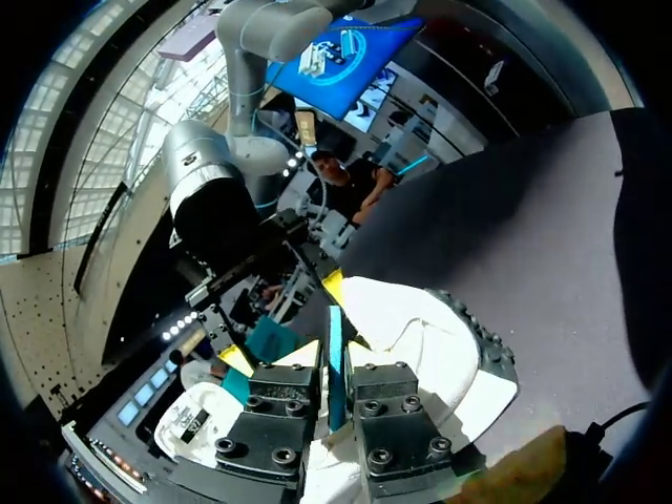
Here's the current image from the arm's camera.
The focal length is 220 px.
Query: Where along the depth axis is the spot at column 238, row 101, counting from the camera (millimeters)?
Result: 423mm or so.
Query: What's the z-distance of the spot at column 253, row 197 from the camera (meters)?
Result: That's 0.343m.
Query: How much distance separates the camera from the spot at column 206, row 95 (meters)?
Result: Around 3.387m.
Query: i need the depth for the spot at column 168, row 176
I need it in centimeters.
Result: Approximately 20.3cm.
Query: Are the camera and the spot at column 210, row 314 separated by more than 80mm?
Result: yes
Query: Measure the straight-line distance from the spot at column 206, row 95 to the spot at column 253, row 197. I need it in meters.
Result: ~5.440m
